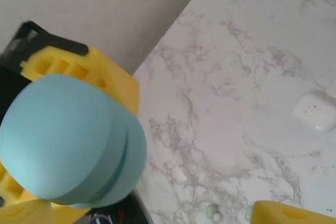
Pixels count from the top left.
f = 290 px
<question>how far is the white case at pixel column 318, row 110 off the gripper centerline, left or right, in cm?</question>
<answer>Right 22.4 centimeters</answer>
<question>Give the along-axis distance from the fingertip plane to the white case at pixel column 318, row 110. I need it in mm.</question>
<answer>273 millimeters</answer>
